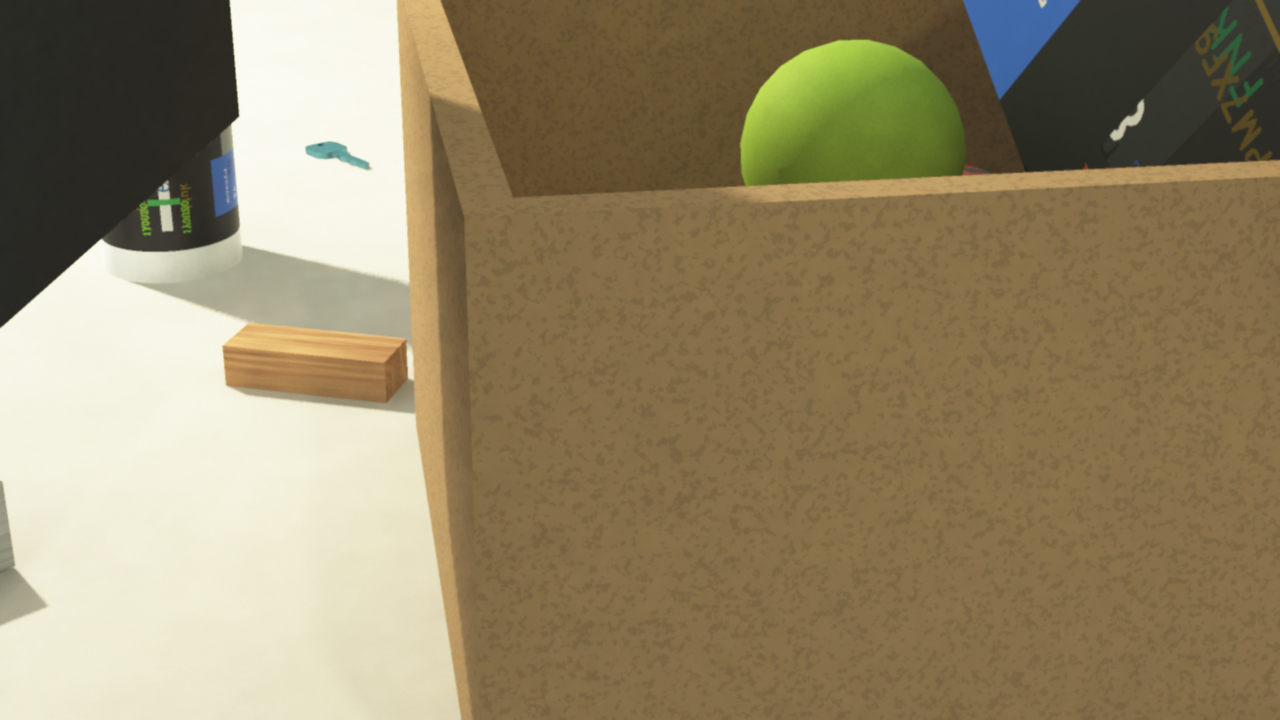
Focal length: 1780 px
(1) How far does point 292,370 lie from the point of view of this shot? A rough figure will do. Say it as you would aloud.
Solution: sixty-nine centimetres
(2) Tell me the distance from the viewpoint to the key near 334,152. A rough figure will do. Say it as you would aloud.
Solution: ninety-eight centimetres
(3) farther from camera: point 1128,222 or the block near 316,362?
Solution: the block near 316,362
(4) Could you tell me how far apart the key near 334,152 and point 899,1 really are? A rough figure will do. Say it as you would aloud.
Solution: forty-four centimetres
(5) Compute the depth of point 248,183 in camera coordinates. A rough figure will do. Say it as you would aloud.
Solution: ninety-four centimetres
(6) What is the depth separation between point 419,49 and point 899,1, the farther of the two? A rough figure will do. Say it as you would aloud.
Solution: thirteen centimetres
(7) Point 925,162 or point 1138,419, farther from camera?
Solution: point 925,162
